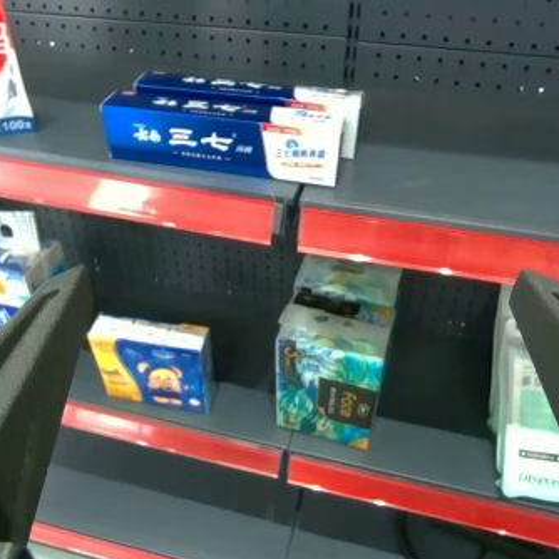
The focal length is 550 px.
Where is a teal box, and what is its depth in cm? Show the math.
Position in the image: (328, 345)
Edges: (277, 365), (380, 387)
Span in pixels = √((380 - 277)² + (387 - 365)²) = 105 px
Actual span ≈ 12.9 cm
Distance = focal length × actual span / span in pixels = 550 × 12.9 / 105 = 67.6 cm
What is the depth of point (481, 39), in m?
0.630
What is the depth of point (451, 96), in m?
0.671
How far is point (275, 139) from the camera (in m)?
0.494
